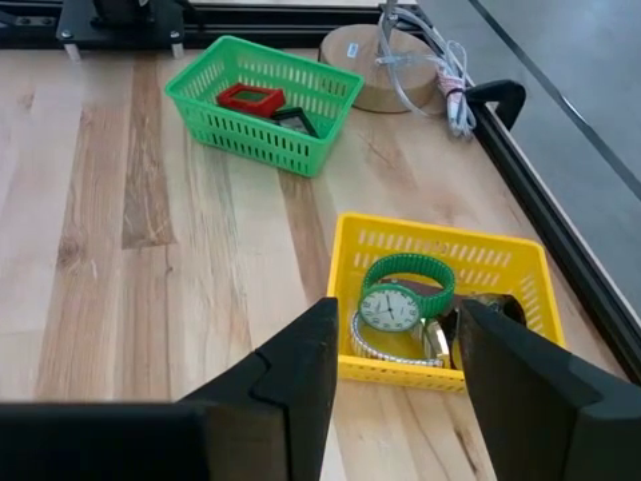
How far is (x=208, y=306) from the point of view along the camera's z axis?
32.4cm

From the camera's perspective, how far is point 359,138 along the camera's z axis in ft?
1.493

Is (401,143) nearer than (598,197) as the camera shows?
Yes

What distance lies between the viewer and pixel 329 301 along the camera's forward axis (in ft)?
0.343

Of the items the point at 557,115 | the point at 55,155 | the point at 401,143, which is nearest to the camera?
the point at 55,155

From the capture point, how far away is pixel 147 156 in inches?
16.26

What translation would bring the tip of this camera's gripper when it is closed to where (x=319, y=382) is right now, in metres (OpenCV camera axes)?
(-0.020, 0.007, -0.028)

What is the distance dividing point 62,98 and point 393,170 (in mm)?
336

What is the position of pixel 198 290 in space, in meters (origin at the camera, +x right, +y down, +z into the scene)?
(-0.089, 0.037, 0.331)

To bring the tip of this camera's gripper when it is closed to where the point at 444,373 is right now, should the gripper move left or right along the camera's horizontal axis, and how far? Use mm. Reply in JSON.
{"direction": "right", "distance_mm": 51}

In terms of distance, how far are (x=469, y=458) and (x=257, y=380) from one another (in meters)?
0.258

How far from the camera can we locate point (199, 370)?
0.294m

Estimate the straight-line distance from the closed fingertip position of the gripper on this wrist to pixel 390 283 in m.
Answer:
0.207

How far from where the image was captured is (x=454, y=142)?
46.7 cm

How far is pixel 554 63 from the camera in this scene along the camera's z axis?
251.2cm

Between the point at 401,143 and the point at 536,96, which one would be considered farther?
the point at 536,96

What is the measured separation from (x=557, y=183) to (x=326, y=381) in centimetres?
208.4

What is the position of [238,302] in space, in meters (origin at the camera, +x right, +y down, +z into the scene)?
(-0.059, 0.046, 0.327)

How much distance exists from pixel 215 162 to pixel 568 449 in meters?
0.395

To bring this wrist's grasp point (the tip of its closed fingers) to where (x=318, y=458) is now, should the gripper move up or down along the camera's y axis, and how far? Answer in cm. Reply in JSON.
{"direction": "down", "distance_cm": 2.2}

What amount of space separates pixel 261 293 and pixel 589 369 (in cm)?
28.3

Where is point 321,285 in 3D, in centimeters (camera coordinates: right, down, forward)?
(0.2, 3.5, 34.2)

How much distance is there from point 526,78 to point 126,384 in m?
2.663

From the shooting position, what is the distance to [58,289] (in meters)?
0.324

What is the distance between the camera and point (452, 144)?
46.3cm

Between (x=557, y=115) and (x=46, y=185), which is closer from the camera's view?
(x=46, y=185)

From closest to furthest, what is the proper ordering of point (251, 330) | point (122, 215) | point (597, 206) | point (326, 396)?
point (326, 396)
point (251, 330)
point (122, 215)
point (597, 206)
